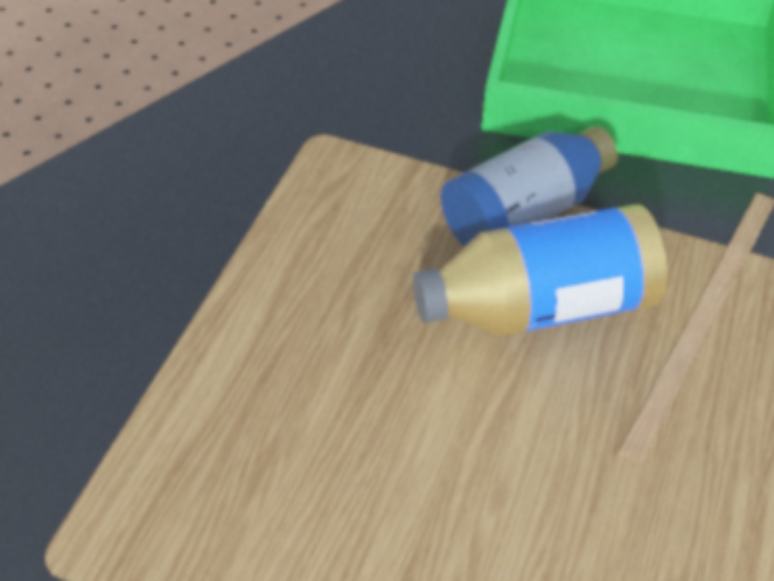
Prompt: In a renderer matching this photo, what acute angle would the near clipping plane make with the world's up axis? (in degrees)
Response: 50

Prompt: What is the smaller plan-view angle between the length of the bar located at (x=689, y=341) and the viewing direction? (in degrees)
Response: 30

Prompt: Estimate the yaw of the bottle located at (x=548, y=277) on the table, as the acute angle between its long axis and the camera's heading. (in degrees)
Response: 75

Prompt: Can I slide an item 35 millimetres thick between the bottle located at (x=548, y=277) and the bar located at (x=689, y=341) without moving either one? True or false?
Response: False.

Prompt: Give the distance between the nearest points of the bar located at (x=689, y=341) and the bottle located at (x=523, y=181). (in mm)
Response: 90

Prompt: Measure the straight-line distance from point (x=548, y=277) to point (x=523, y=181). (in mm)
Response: 82

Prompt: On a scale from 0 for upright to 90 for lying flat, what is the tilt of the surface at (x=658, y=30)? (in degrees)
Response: 90

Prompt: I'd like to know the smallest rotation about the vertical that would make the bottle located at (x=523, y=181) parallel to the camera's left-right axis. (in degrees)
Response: 35

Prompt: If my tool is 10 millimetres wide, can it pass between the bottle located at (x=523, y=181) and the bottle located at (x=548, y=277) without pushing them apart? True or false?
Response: False.

